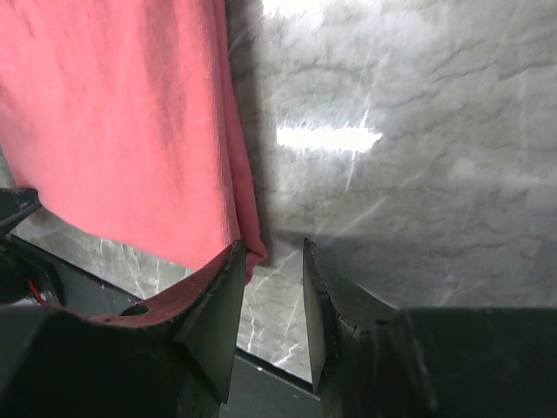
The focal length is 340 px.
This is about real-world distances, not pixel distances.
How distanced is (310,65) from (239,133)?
0.138 ft

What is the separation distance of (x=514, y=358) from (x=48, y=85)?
260 millimetres

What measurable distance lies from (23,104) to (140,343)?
0.877ft

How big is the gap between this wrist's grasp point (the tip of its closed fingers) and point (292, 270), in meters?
0.02

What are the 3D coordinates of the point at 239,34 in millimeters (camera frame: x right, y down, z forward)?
(-17, -64, 127)

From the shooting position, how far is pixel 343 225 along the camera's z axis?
135 mm

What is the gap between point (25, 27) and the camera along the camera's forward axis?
196mm

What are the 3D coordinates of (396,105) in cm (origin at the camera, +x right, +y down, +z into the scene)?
(3.4, -3.1, 10.6)

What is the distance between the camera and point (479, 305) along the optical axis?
11.6cm

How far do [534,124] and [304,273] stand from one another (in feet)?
0.34

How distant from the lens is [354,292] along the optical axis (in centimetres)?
9.0

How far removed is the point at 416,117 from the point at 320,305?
0.208 ft

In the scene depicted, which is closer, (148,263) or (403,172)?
(403,172)

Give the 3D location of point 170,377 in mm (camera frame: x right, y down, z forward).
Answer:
(-21, 30, 60)

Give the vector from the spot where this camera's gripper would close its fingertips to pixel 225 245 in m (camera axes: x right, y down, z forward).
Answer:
(-0.023, -0.001, 0.011)

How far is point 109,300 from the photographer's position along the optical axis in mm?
318

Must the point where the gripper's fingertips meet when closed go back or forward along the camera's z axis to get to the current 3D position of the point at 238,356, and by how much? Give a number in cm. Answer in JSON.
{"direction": "forward", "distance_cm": 7.4}

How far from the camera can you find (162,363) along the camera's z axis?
0.185 feet

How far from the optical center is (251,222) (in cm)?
15.6

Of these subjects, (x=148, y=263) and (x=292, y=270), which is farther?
(x=148, y=263)

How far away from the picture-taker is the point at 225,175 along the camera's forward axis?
146 mm

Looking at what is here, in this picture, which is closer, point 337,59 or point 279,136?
point 337,59

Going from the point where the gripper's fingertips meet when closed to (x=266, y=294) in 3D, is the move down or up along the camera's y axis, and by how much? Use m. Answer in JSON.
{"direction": "down", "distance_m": 0.028}

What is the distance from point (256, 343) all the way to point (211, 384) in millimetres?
121

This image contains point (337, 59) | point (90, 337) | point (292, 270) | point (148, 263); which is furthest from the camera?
point (148, 263)

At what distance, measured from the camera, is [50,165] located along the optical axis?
25.4cm

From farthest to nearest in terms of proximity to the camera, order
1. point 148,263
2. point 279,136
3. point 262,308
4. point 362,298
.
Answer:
point 148,263, point 262,308, point 279,136, point 362,298
